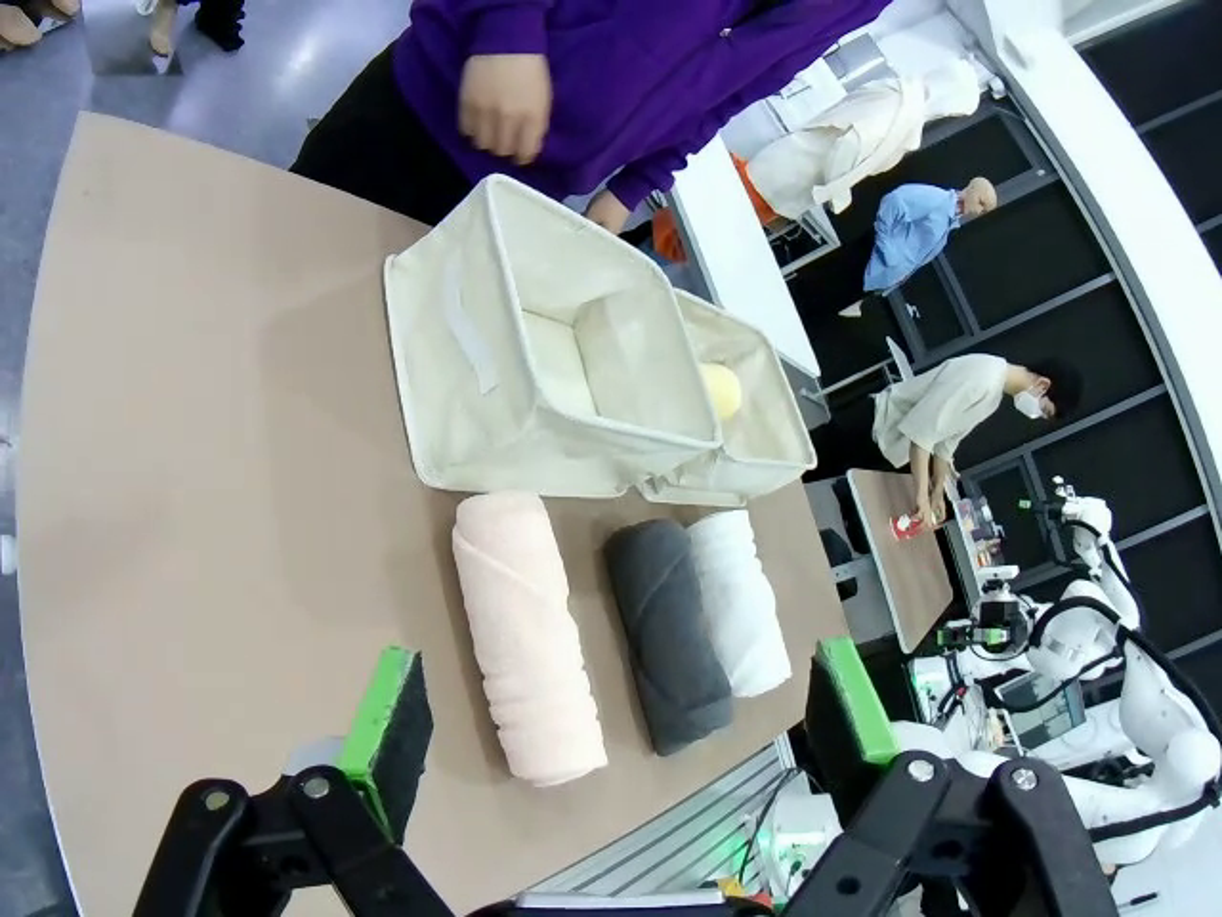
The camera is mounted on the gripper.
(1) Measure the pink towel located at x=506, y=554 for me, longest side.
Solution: 8.5 inches
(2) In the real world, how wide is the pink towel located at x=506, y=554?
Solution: 2.9 inches
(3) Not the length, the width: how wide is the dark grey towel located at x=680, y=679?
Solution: 2.9 inches
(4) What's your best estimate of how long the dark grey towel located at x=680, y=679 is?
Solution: 8.2 inches
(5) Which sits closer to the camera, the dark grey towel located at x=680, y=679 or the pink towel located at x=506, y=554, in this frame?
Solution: The pink towel
